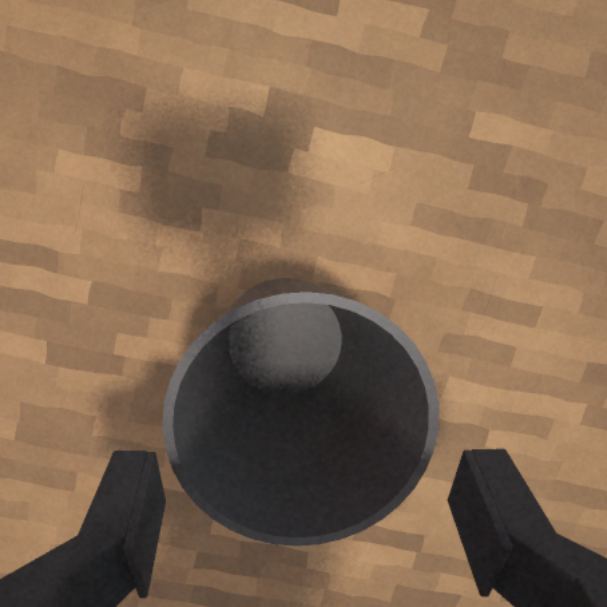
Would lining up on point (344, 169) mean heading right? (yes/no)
yes
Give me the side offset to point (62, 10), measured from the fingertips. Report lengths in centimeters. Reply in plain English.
Something like 9.1 cm left.
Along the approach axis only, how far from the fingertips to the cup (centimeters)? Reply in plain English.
5.7 cm in the pointing direction.
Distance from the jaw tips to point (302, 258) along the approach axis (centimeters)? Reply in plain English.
Around 9.9 cm forward.
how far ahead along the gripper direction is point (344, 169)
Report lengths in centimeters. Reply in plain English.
About 11.3 cm.
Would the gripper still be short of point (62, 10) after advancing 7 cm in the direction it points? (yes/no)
yes
